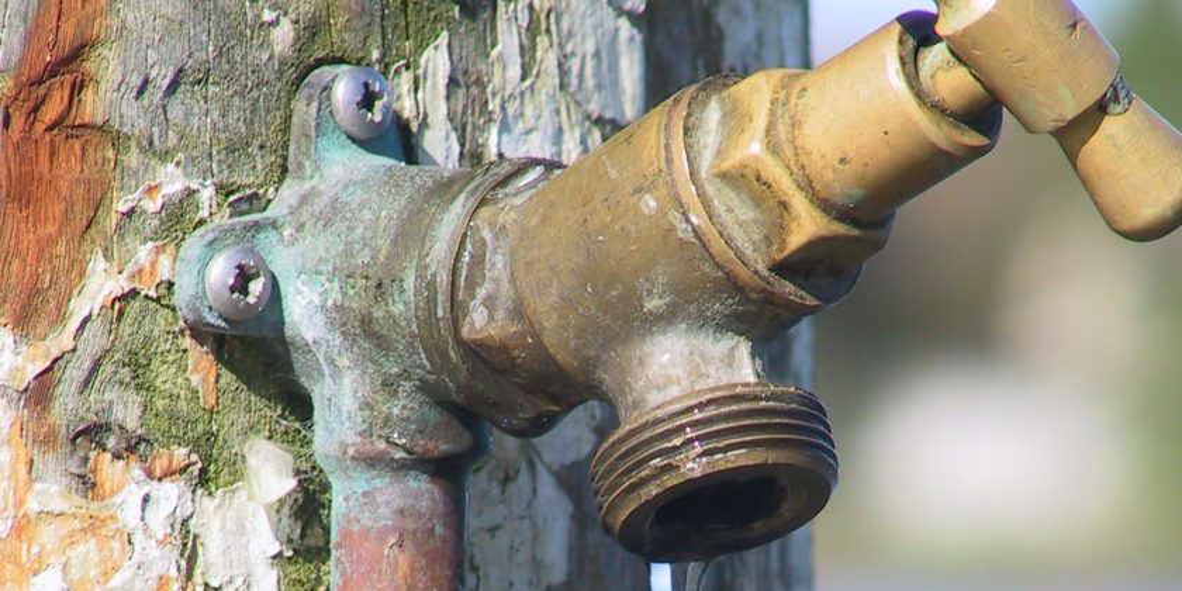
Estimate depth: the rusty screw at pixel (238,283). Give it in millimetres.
Roughly 352 millimetres from the viewpoint.

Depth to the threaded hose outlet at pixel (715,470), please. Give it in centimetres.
Roughly 32.1 centimetres.

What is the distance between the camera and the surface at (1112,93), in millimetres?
Maybe 309 millimetres.

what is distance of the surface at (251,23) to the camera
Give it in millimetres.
364 millimetres.

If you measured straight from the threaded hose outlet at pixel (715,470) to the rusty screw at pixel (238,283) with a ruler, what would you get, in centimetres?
Roughly 6.5 centimetres in a straight line.

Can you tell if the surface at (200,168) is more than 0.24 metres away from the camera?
Yes.

